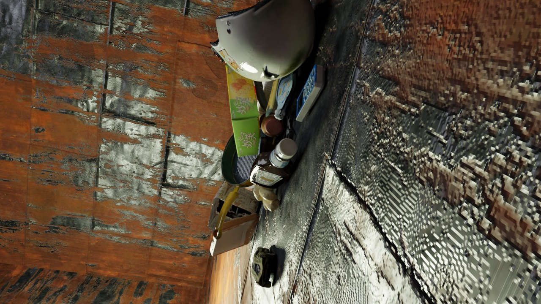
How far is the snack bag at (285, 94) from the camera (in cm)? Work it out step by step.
Endpoints: (293, 73), (277, 119)
Real size: about 11.6 cm
Size in pixels = sqrt((293 - 277)^2 + (119 - 73)^2) = 49 px
Focal length: about 390 px
Depth = focal length * real size / size in pixels = 390 * 11.6 / 49 = 92.3 cm
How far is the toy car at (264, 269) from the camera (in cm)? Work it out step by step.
Endpoints: (268, 248), (261, 286)
Real size: about 8.4 cm
Size in pixels = sqrt((268 - 261)^2 + (286 - 248)^2) = 39 px
Depth = focal length * real size / size in pixels = 390 * 8.4 / 39 = 84.0 cm
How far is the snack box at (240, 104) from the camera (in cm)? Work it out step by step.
Endpoints: (227, 65), (238, 156)
Real size: about 24.7 cm
Size in pixels = sqrt((238 - 227)^2 + (156 - 65)^2) = 92 px
Depth = focal length * real size / size in pixels = 390 * 24.7 / 92 = 104.7 cm
